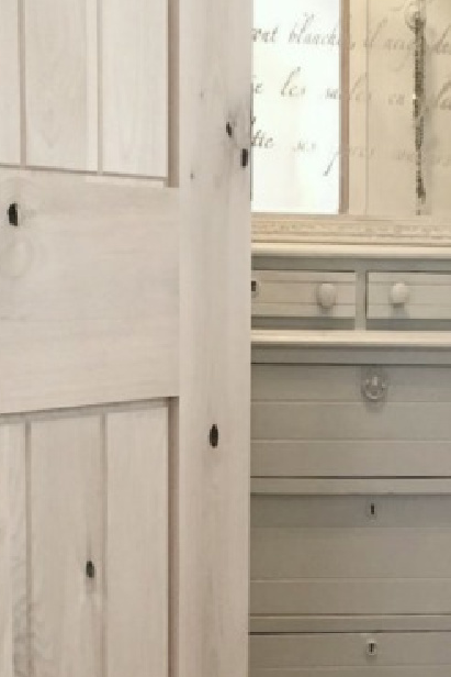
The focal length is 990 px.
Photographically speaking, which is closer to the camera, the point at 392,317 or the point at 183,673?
the point at 183,673

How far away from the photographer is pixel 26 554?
719mm

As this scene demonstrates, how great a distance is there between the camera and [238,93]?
830mm

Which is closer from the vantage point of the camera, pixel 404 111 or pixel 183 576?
pixel 183 576

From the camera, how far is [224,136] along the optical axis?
32.5 inches

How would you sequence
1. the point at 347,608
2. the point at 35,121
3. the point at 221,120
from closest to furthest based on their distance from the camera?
the point at 35,121, the point at 221,120, the point at 347,608

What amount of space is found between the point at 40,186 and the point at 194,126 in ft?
0.53

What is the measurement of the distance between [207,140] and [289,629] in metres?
1.14

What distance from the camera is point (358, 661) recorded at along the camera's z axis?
5.73 ft

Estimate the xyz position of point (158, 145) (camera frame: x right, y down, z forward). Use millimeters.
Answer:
(-54, -153, 782)

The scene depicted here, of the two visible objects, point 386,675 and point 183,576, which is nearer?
point 183,576

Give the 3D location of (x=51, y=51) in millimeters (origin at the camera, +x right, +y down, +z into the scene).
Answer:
(-126, -207, 702)

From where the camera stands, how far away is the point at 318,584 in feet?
5.69

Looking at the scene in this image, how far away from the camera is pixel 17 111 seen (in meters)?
0.68

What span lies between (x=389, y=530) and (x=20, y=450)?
115cm

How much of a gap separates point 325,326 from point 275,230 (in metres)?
0.27

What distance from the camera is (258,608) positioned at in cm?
172

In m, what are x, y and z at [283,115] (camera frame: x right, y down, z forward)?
(0.11, -0.44, 1.97)

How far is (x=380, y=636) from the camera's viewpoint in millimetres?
1746

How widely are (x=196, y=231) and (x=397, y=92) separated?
131 centimetres

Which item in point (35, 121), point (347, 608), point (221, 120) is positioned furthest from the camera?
point (347, 608)

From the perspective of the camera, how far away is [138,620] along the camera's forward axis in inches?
31.6

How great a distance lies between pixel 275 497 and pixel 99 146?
1.07 metres
